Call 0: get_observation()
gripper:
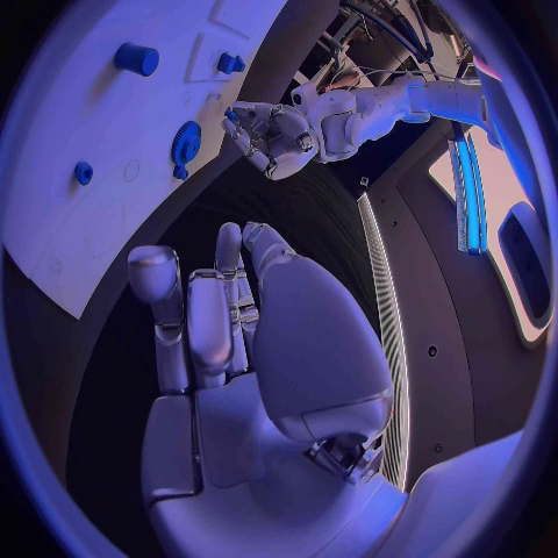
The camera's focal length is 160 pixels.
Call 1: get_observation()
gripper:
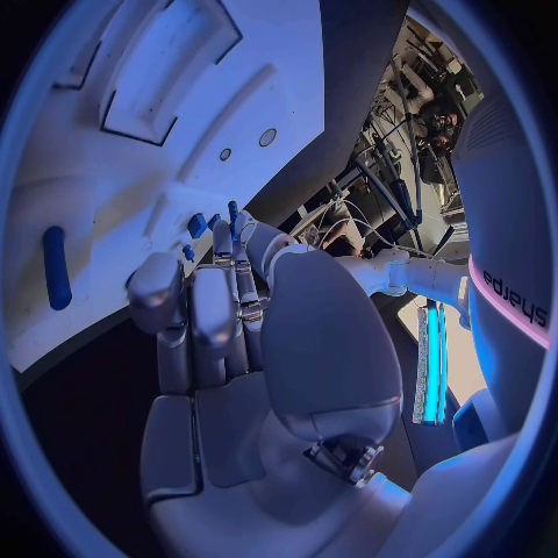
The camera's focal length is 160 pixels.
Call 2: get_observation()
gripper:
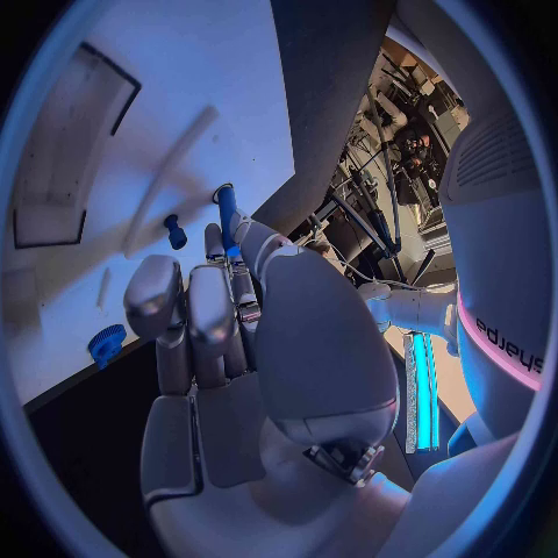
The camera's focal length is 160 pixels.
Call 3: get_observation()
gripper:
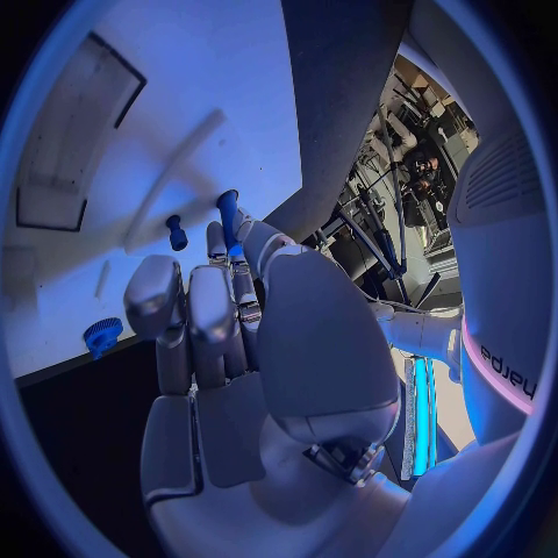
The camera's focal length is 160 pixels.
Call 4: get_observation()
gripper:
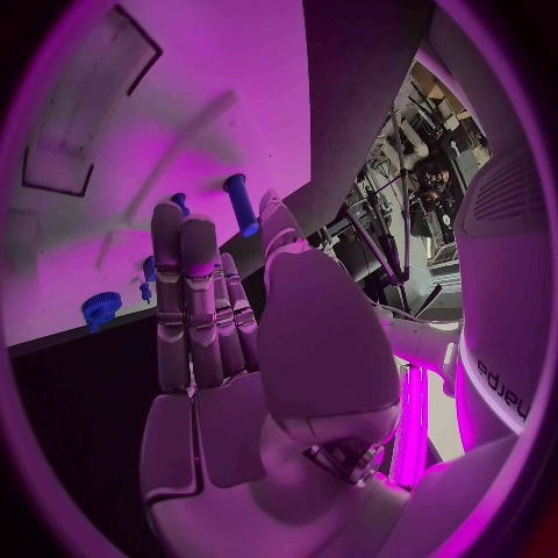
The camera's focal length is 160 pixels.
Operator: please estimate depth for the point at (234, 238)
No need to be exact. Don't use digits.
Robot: one foot
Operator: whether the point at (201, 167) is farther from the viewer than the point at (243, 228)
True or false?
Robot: false
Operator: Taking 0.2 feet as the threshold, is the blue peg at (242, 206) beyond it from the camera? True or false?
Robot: true
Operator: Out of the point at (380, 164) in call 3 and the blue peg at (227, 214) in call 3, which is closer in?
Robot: the blue peg at (227, 214) in call 3
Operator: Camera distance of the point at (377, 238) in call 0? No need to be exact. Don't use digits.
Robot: seven feet
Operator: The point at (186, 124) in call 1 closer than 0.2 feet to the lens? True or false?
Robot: false
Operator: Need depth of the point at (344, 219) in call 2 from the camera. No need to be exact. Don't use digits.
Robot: four feet
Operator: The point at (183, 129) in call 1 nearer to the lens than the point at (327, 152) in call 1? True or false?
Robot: true
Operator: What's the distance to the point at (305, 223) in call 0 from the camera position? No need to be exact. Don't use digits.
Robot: four feet
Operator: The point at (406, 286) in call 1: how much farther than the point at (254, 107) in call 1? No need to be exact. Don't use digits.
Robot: one foot
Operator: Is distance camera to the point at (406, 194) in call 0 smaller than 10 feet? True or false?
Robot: true
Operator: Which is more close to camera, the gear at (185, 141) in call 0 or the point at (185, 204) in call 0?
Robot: the gear at (185, 141) in call 0
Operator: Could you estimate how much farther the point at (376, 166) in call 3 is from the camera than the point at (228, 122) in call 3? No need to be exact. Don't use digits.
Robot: seven feet
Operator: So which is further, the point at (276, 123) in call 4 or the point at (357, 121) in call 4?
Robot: the point at (357, 121) in call 4
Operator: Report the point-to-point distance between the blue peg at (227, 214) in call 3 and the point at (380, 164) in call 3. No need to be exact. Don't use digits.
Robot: eleven feet
